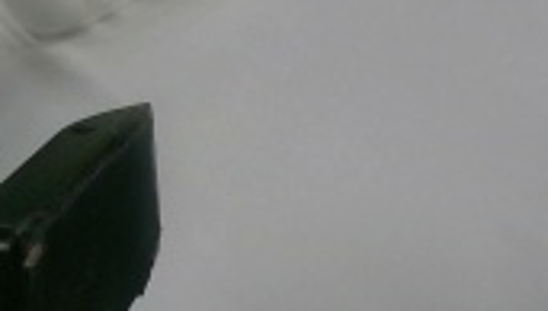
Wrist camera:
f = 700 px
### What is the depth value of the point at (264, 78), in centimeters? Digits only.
29.8

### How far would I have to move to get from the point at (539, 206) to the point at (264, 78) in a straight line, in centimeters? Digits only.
12.9

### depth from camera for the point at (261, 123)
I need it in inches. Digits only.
10.9

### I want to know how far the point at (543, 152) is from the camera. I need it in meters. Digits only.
0.237

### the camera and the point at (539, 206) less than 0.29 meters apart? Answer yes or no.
Yes.

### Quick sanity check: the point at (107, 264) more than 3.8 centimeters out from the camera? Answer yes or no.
Yes.

